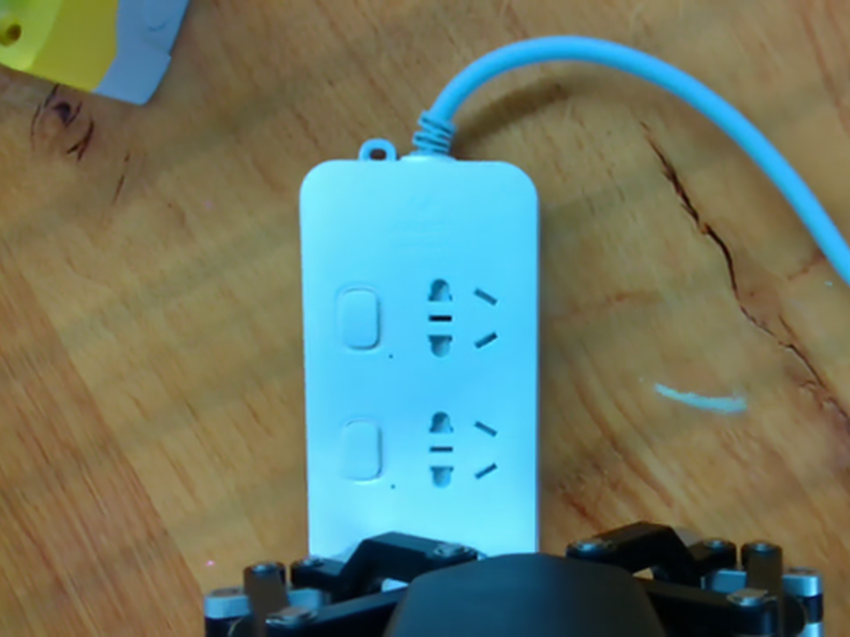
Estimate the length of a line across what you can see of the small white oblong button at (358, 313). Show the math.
Actual span ≈ 1.9 cm
Opposite edges: (358, 289), (358, 349)
Apparent span = 349 - 289 = 60 px
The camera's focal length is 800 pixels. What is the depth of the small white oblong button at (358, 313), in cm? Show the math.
Distance from the camera = focal length · actual span / apparent span = 800 · 1.9 / 60 = 25.3 cm
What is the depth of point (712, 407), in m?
0.281
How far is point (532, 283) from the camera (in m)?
0.250
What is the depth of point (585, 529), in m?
0.288
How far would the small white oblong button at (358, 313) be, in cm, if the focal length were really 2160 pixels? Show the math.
Distance from the camera = focal length · actual span / apparent span = 2160 · 1.9 / 60 = 68.4 cm
